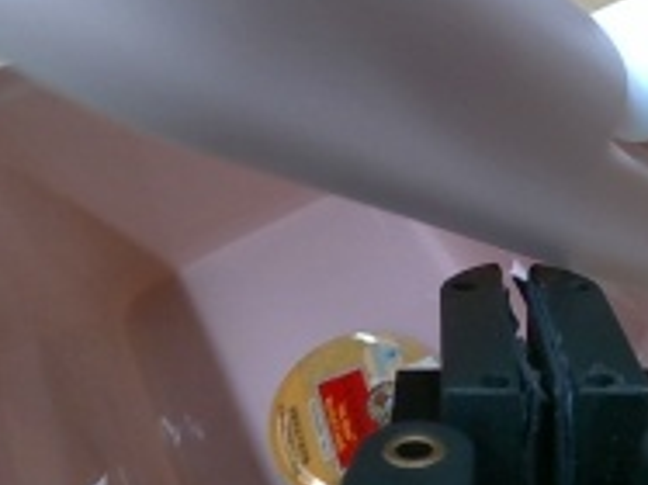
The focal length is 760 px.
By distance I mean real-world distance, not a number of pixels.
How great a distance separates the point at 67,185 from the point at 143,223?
4.0cm

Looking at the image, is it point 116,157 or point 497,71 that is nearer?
point 497,71

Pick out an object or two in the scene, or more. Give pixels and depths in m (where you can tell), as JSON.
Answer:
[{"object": "lid", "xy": [292, 36]}, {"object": "tin", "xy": [348, 417], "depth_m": 0.275}]

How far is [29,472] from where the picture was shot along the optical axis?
19.8cm

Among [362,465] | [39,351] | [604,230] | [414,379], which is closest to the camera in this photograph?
[362,465]

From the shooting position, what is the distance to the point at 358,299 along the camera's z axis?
33.1cm

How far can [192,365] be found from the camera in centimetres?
33.3

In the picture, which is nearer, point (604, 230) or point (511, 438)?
point (511, 438)

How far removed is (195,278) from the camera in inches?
14.25

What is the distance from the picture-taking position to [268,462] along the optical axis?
29.6 cm

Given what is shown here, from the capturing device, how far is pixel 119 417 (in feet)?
0.936

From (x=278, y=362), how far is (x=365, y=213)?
3.29 inches

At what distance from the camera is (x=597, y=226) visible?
0.112m

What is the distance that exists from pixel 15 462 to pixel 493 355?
0.151 metres

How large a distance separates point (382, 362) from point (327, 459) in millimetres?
41

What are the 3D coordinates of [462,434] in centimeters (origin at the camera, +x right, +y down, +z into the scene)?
(1.3, 1.8, 7.0)

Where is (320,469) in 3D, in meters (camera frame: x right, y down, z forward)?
(0.000, 0.081, 0.268)

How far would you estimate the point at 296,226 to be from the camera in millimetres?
366
